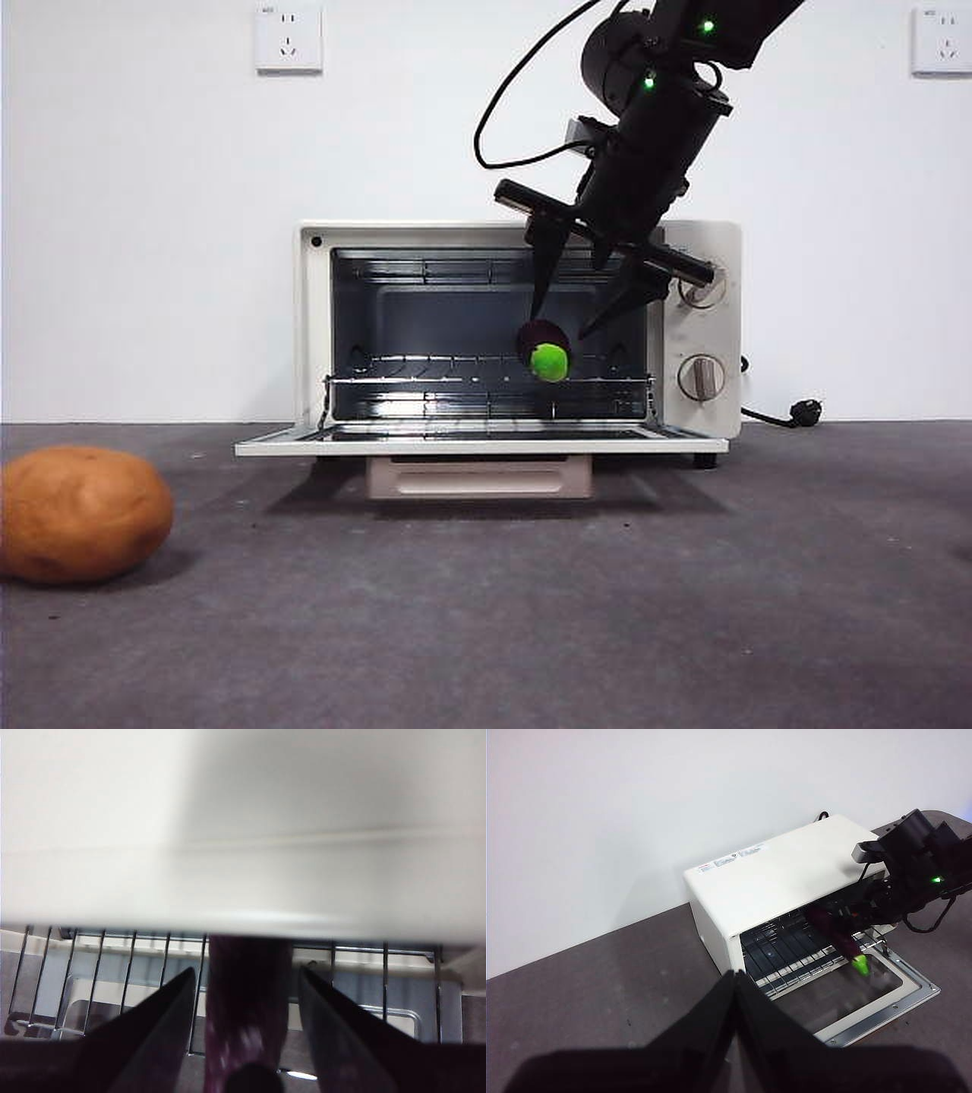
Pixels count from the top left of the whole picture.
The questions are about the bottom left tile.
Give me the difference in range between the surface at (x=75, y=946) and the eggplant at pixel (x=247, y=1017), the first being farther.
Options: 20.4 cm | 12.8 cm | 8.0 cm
12.8 cm
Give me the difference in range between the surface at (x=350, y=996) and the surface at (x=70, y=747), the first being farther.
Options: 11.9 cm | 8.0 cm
11.9 cm
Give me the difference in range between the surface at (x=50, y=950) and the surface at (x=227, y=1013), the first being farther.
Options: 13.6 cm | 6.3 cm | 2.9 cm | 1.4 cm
13.6 cm
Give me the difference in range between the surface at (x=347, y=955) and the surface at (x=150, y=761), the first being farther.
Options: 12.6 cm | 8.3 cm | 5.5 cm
12.6 cm
